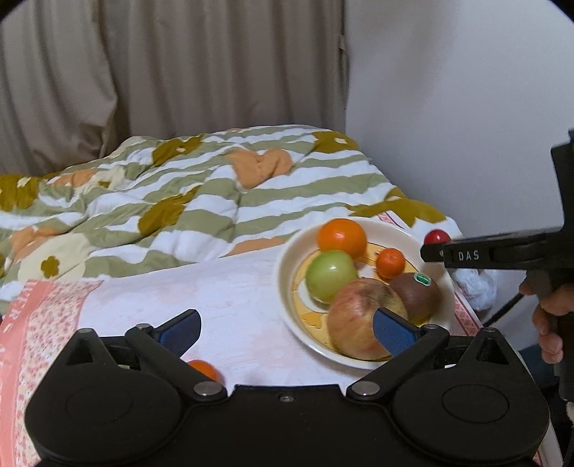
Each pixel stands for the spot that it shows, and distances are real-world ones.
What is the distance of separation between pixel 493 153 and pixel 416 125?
33.1 cm

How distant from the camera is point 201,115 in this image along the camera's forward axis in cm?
117.2

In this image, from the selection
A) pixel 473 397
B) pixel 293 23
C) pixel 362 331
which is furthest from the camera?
pixel 293 23

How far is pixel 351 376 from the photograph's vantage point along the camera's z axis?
22.7cm

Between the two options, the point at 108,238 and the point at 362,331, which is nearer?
the point at 362,331

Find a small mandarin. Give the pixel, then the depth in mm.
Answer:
[390,262], 287 mm

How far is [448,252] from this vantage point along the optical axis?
174 mm

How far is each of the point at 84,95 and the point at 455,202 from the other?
59.69 inches

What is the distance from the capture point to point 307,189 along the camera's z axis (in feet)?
2.549

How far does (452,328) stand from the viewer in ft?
0.837

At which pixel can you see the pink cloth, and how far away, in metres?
[161,287], 0.301 metres

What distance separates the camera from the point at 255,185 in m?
0.798

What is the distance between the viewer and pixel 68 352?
67 millimetres

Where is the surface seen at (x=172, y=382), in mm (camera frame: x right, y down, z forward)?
(-32, 36, 63)

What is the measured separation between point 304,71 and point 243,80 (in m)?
0.314

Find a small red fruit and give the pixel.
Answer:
[437, 237]

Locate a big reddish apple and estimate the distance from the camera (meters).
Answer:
(358, 319), 0.196 meters

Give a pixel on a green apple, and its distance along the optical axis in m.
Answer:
[330,276], 0.253 m

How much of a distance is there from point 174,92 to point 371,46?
92.0 centimetres

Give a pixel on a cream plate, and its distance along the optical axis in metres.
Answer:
[287,258], 0.297 metres

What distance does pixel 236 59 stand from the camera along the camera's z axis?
1.001 m

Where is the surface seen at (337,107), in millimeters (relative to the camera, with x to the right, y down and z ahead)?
(256, -724, 1204)

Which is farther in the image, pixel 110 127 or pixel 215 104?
pixel 215 104
